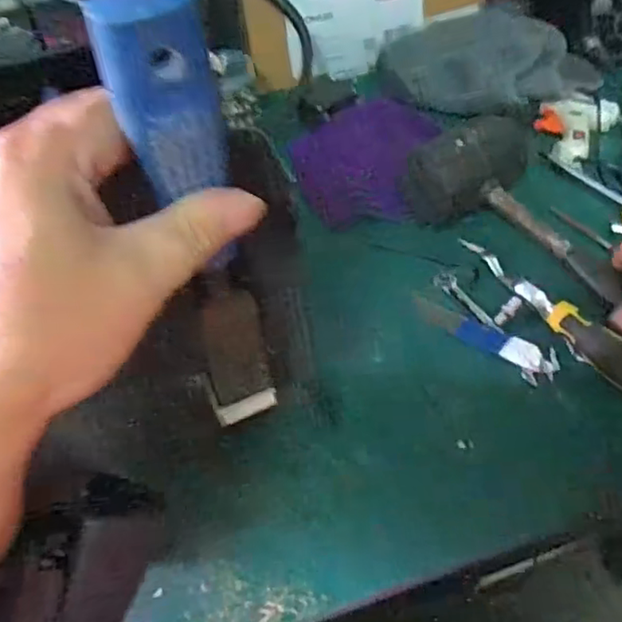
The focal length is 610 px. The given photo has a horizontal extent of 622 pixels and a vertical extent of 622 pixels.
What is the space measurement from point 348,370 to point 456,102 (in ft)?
1.106

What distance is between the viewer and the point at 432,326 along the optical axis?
0.459 m

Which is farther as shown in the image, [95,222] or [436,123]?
[436,123]

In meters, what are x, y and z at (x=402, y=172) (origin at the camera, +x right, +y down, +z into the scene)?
(0.085, -0.128, 0.557)

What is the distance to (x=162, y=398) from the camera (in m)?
0.383

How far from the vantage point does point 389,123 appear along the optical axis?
1.969 feet

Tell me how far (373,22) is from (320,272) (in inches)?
12.97

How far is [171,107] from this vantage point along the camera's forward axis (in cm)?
17.9

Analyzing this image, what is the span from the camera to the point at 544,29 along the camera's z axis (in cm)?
63.6

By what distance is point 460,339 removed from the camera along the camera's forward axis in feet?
1.469

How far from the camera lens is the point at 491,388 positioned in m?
0.421

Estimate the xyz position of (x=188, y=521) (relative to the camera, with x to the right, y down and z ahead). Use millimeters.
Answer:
(-75, 128, 374)

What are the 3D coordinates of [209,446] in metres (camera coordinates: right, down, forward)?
(-0.064, 0.085, 0.387)

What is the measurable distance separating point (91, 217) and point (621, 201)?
18.06 inches

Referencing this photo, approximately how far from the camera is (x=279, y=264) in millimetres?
483

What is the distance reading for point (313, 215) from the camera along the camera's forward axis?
52.4 centimetres

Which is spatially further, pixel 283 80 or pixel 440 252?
pixel 283 80

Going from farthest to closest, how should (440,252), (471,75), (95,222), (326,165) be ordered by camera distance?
(471,75) → (326,165) → (440,252) → (95,222)

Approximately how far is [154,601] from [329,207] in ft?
1.086

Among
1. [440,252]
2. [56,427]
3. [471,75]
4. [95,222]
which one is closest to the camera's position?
[95,222]

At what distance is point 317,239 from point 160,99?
338 millimetres

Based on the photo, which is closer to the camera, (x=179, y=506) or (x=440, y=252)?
(x=179, y=506)

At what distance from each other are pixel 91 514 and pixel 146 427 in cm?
16.7
